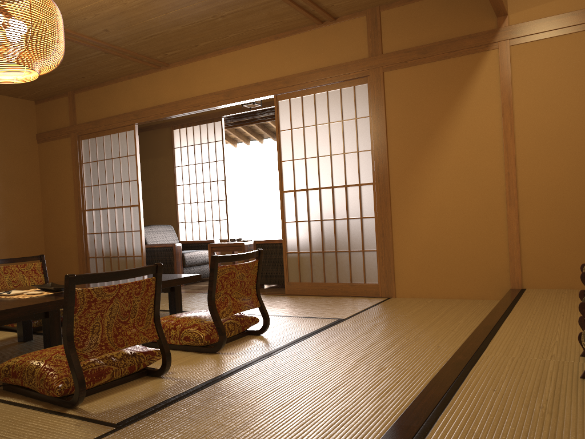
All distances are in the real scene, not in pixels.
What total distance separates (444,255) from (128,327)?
274cm

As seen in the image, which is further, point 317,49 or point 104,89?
point 104,89

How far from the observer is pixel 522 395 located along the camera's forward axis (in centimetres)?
165

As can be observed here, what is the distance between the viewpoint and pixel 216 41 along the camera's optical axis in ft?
16.2

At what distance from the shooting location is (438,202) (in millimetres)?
4153

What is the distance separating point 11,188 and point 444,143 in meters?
5.31

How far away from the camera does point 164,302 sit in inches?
192

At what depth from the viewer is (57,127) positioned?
6517 mm

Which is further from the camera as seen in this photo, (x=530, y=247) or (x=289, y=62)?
(x=289, y=62)

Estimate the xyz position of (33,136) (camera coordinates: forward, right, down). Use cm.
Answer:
(670, -342, -123)

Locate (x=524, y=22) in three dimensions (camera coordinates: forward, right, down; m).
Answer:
(3.77, 1.73, -1.54)

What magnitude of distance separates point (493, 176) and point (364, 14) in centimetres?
179

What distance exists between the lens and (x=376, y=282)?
6859 mm

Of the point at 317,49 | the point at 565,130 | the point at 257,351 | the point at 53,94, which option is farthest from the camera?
the point at 53,94

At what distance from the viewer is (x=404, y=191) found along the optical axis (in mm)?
4290

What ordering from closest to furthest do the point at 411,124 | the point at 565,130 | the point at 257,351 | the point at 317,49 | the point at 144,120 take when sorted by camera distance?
the point at 257,351, the point at 565,130, the point at 411,124, the point at 317,49, the point at 144,120

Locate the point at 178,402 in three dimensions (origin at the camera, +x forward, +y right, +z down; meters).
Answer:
(2.05, -0.46, 0.70)

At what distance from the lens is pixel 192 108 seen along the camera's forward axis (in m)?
5.39

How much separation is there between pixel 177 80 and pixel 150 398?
4140mm

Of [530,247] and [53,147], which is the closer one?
[530,247]

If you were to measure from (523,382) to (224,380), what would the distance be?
1.25 meters

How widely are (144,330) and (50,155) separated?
515 centimetres

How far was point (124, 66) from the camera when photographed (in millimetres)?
5526
